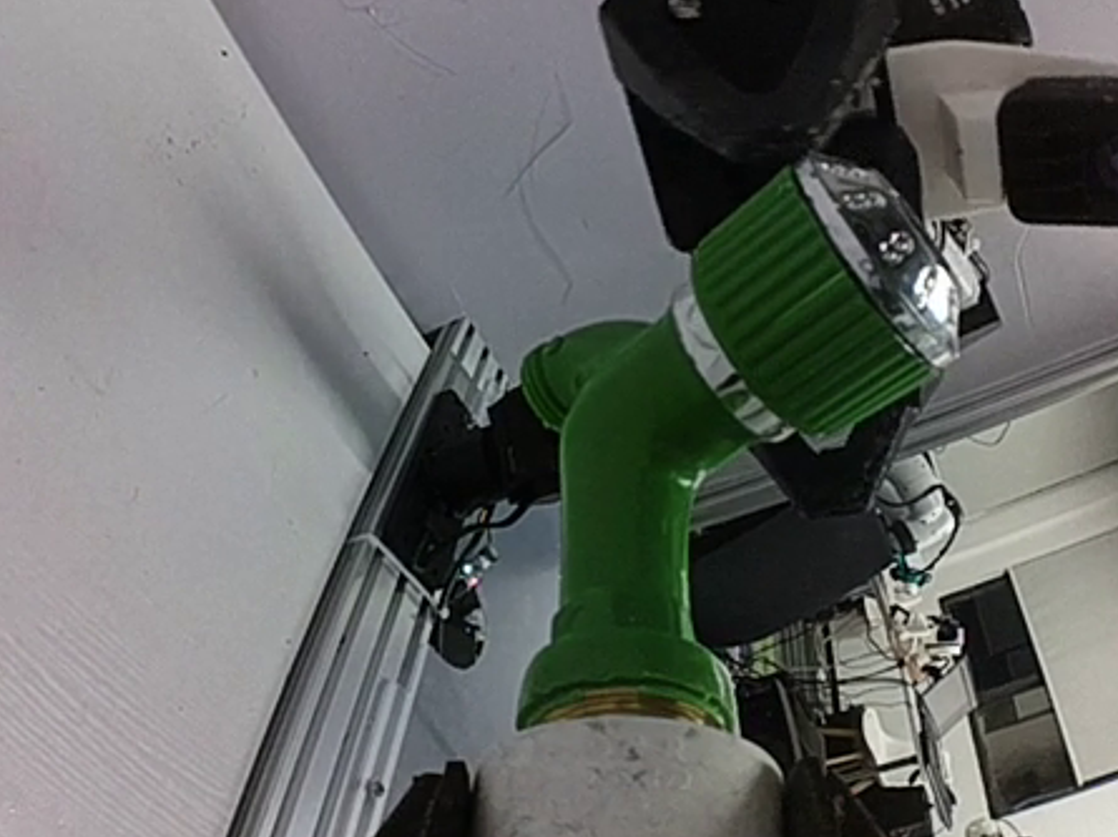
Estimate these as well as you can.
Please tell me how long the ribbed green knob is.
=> 3.3 centimetres
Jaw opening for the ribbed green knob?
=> 2.0 centimetres
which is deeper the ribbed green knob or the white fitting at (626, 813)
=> the ribbed green knob
